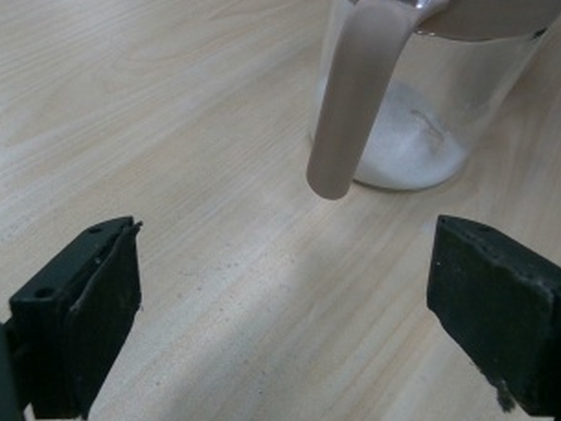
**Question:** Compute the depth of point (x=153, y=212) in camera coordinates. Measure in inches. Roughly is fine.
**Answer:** 7 in

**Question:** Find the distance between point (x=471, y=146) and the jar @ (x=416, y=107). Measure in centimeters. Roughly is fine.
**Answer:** 5 cm

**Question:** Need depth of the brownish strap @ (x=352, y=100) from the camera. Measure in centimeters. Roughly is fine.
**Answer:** 12 cm

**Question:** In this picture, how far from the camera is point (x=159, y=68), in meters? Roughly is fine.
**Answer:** 0.23 m

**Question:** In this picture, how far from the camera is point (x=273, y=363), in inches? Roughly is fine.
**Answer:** 5 in

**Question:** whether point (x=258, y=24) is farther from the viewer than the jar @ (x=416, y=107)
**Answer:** yes

